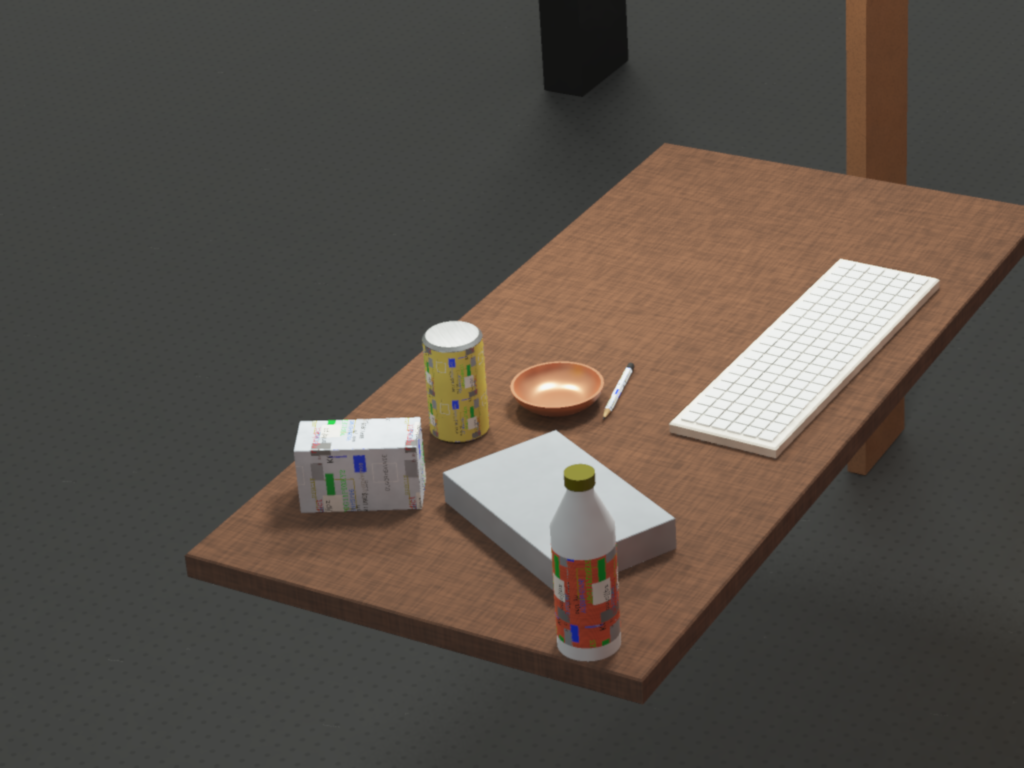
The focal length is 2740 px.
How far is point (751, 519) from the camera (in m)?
2.85
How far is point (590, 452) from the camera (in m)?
2.98
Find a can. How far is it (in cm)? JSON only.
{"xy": [456, 382], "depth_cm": 297.4}
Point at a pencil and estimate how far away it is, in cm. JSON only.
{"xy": [618, 389], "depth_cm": 308.3}
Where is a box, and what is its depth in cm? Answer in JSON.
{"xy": [360, 465], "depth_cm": 287.8}
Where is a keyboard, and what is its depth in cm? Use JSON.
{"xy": [804, 358], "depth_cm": 310.0}
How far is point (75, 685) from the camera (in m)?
4.02
